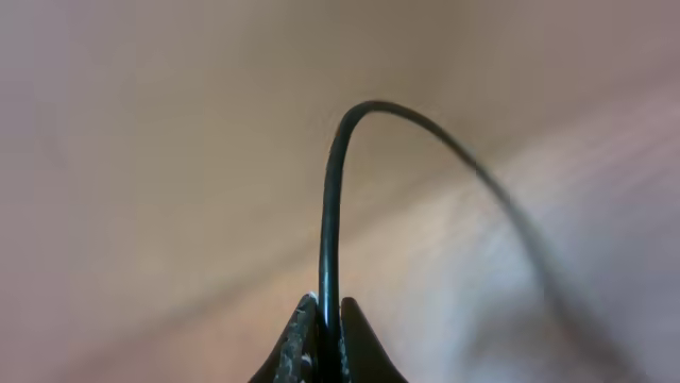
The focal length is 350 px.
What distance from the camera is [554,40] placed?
8.21 inches

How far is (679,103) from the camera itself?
230 mm

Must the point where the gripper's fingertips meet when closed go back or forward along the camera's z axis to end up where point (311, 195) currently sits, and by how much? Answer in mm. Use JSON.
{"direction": "forward", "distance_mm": 177}

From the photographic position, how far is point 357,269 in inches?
12.16

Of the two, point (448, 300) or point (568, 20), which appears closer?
point (568, 20)

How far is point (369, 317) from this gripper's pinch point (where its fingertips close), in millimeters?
210

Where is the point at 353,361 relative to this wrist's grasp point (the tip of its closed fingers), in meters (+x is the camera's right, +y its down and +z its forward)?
(0.003, -0.004, -0.034)

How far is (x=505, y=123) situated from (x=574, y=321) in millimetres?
142

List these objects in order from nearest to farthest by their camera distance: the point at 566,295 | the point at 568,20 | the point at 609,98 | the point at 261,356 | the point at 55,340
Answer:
the point at 568,20 → the point at 566,295 → the point at 609,98 → the point at 261,356 → the point at 55,340

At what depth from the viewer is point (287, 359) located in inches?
2.44

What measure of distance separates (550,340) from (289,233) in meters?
0.21

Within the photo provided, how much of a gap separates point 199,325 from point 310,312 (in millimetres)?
357

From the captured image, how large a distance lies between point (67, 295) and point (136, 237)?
0.11 meters

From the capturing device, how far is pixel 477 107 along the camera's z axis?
0.24 m

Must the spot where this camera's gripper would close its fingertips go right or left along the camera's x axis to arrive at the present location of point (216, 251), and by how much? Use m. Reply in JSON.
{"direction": "left", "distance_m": 0.105}

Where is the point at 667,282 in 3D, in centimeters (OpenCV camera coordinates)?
(19.9, 5.6, 20.6)

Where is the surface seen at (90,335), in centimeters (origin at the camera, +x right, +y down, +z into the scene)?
(-26.6, 15.8, 36.9)

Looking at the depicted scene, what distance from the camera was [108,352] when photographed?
1.380 feet

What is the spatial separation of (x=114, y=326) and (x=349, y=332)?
1.295 feet

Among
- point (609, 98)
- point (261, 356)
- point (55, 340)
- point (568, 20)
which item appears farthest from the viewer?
point (55, 340)

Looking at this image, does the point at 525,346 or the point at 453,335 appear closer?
the point at 525,346

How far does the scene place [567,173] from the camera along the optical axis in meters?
0.25

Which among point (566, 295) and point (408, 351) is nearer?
point (566, 295)

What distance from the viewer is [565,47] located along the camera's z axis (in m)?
0.21

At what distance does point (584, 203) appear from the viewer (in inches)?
9.39

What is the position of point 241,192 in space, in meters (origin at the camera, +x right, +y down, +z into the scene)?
(-0.069, 0.002, 0.252)

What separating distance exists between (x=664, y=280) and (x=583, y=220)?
52 millimetres
